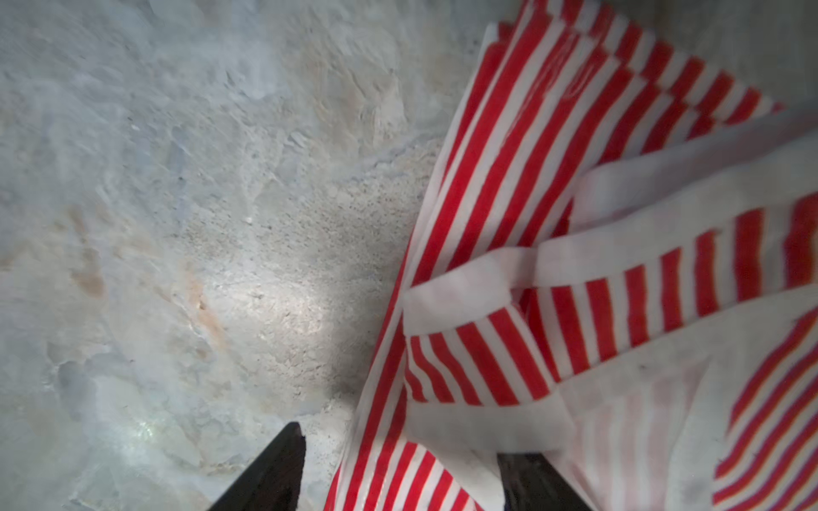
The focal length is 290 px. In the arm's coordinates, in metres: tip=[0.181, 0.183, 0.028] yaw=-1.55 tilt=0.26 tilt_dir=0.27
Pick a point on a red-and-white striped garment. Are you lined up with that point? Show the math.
Red-and-white striped garment: at (583, 94)
Going straight down, the gripper lands at: (394, 406)
Error right in the image ≈ 0.055 m
Error up in the image ≈ 0.100 m
Image right, in the arm's axes = (cos(yaw), sin(yaw)) = (cos(-1.55), sin(-1.55)) = (0.021, -1.000)
Image up, in the arm's axes = (-sin(yaw), cos(yaw)) = (1.000, 0.021)
Move = error right * image right + error up * image up = 0.055 * (0.021, -1.000) + 0.100 * (1.000, 0.021) = (0.101, -0.053) m
Goal = tip + move = (0.181, 0.183) + (0.101, -0.053) = (0.282, 0.130) m
Length of the move = sqrt(0.101^2 + (-0.053)^2) = 0.114 m
Lined up (within 0.02 m)? 0.114 >= 0.02, so no
